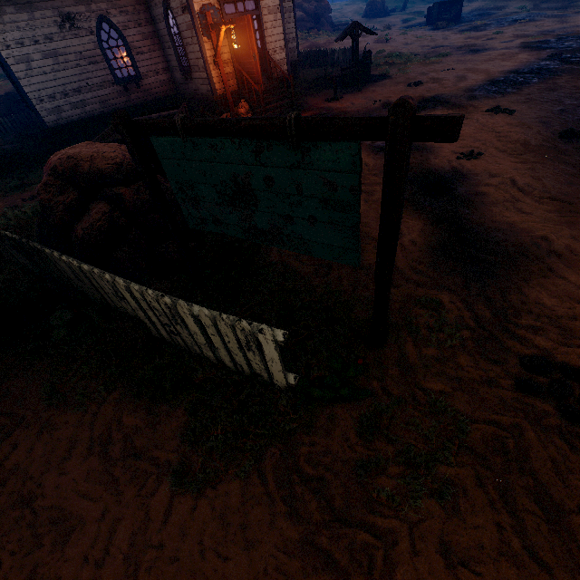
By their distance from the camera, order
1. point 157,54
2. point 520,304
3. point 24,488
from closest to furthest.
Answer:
point 24,488, point 520,304, point 157,54

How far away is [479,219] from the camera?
472 cm

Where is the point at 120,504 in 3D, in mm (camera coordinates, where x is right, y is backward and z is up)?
(-1476, -2533, -1872)

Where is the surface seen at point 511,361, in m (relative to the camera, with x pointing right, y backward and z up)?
(2.23, -2.92, -0.72)

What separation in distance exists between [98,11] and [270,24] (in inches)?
268

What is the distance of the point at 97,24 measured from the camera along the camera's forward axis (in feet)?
38.1

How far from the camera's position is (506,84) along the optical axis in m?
10.4

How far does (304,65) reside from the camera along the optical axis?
66.6 ft

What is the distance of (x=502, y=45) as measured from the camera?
16.2 m

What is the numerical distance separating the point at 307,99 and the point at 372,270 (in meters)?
12.6

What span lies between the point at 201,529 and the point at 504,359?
10.5 feet

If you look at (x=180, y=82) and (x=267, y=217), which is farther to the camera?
(x=180, y=82)

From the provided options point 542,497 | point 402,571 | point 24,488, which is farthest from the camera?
point 24,488

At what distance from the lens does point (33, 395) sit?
11.5 ft

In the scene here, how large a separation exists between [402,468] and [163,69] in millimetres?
17726

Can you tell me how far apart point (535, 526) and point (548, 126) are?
8976 mm

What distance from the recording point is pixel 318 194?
2498 mm

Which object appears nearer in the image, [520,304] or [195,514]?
[195,514]

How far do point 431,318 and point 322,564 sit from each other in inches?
101

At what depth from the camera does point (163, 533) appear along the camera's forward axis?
232 centimetres

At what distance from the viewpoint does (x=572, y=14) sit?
854 inches

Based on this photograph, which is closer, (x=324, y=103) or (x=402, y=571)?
(x=402, y=571)

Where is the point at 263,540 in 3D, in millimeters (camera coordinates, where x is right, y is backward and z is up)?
(-203, -2197, -1899)
